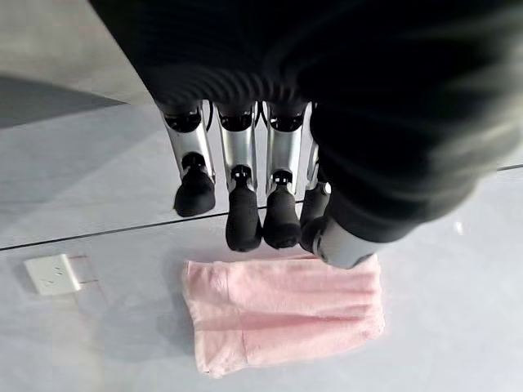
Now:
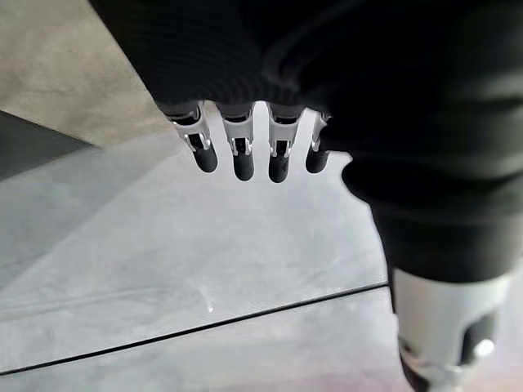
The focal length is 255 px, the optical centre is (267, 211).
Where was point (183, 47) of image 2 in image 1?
on the gripper
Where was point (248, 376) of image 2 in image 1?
[221, 245]
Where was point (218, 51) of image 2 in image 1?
on the gripper
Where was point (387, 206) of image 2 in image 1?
on the gripper
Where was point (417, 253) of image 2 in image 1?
on the gripper
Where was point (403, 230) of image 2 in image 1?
on the gripper
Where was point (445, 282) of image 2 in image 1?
on the gripper
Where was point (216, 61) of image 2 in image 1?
on the gripper
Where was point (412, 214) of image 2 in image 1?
on the gripper
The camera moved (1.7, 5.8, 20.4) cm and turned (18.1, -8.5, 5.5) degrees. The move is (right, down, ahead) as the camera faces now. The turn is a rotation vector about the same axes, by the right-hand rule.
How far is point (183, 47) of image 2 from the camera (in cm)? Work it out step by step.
In image 1: it moves with the camera, so can't triangulate
Estimated depth ~ 6.3 cm
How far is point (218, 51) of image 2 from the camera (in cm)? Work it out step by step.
In image 1: it moves with the camera, so can't triangulate
Estimated depth ~ 6.3 cm
